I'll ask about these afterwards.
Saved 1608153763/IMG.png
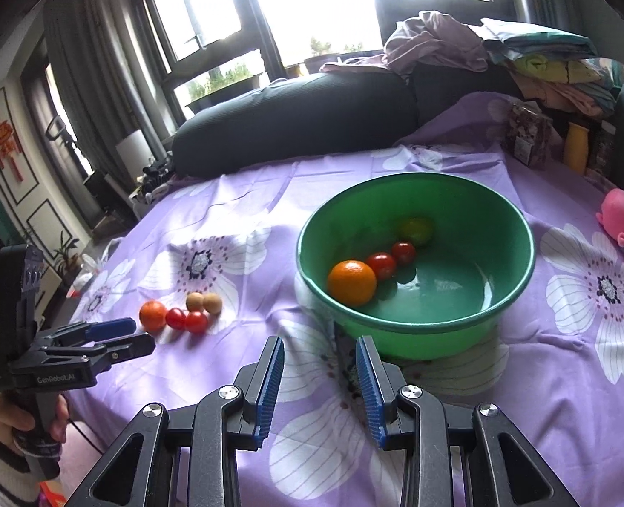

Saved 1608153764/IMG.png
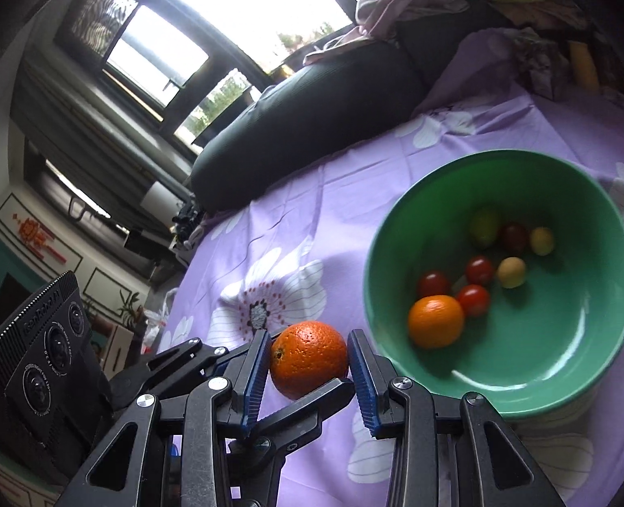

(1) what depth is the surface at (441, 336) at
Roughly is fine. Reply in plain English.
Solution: It's roughly 16 centimeters from the lens.
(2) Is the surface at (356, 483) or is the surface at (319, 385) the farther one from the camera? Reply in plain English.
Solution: That's the surface at (356, 483).
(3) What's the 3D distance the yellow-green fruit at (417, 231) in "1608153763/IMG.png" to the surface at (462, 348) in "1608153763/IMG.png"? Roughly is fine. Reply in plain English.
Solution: About 15 centimeters.
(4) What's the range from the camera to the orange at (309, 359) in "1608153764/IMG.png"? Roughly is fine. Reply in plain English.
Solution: The camera is 10 centimeters from the orange at (309, 359) in "1608153764/IMG.png".
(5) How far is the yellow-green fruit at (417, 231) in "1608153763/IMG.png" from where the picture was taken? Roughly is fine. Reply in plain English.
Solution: Looks like 27 centimeters.
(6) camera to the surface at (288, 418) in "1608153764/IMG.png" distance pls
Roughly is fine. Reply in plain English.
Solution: 8 centimeters, roughly.
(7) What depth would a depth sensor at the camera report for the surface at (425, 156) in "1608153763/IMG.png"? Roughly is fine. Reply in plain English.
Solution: Roughly 44 centimeters.
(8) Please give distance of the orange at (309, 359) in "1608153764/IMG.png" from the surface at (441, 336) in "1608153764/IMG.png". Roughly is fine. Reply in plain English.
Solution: Straight line: 11 centimeters.
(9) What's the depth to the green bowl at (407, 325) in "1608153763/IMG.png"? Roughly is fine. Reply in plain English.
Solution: About 13 centimeters.
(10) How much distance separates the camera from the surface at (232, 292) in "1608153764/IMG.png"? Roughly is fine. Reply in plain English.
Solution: Somewhere near 38 centimeters.
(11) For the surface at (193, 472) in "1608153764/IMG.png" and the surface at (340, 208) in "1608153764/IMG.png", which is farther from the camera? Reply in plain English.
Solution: My answer is the surface at (340, 208) in "1608153764/IMG.png".
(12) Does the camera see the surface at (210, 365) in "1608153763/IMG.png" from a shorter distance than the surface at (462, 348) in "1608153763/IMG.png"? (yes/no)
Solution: No.
